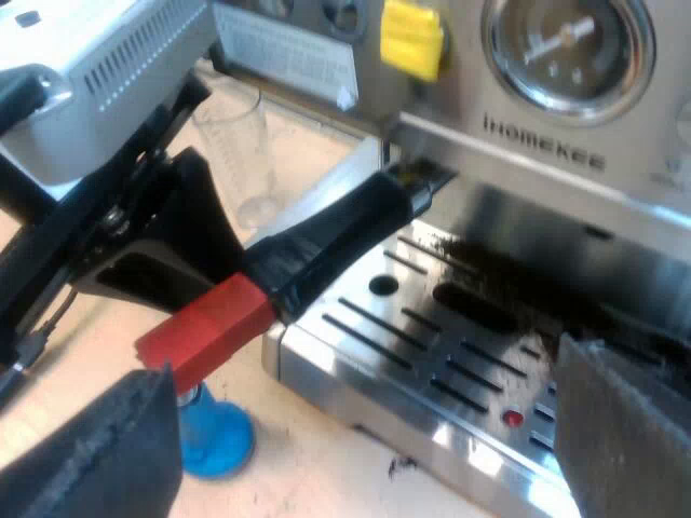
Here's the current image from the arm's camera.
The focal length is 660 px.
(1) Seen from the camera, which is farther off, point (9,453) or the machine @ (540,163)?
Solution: That's point (9,453).
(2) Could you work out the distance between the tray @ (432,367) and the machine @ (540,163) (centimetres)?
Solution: They're about 18.6 cm apart.
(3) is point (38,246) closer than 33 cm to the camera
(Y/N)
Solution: Y
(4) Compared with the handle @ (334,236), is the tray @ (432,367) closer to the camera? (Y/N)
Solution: N
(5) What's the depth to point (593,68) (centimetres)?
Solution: It's 18.0 cm away.
